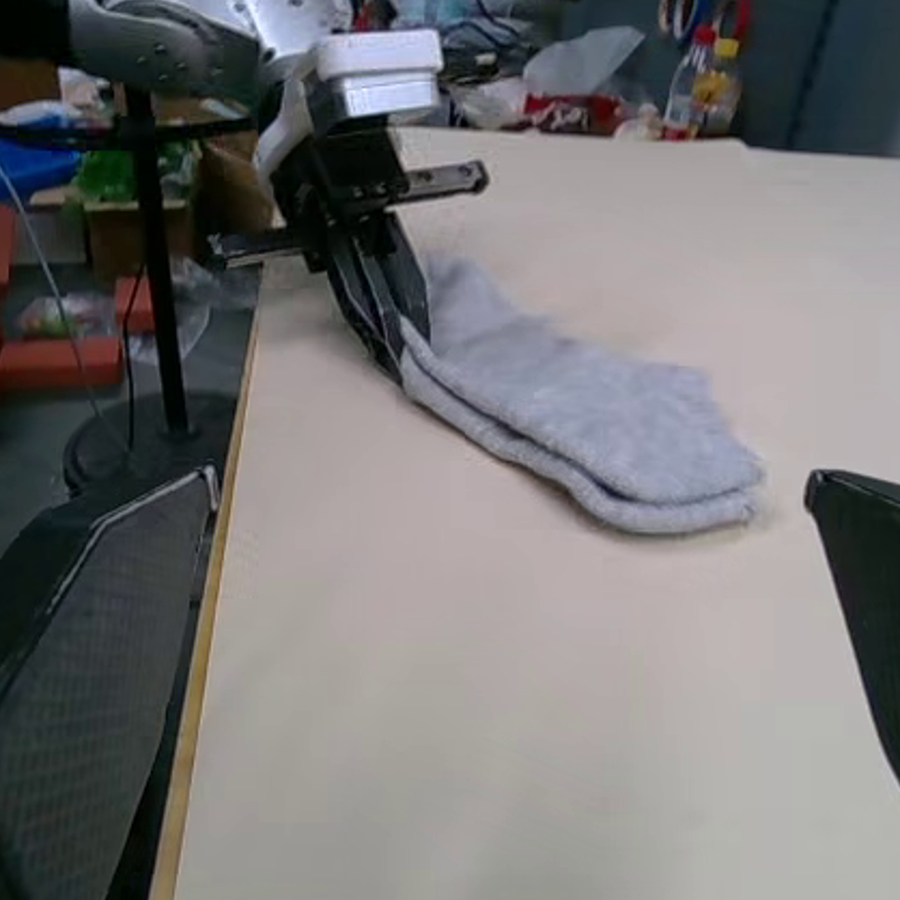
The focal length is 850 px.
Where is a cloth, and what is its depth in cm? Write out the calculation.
Position in the image: (629, 436)
Edge pixels: (402, 327), (751, 495)
Span in pixels = sqrt((751 - 402)^2 + (495 - 327)^2) = 387 px
True span ≈ 15.2 cm
Depth = focal length * true span / span in pixels = 850 * 15.2 / 387 = 33.4 cm
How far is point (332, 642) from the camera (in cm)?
22.1
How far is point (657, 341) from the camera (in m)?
0.384
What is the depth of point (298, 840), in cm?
17.4
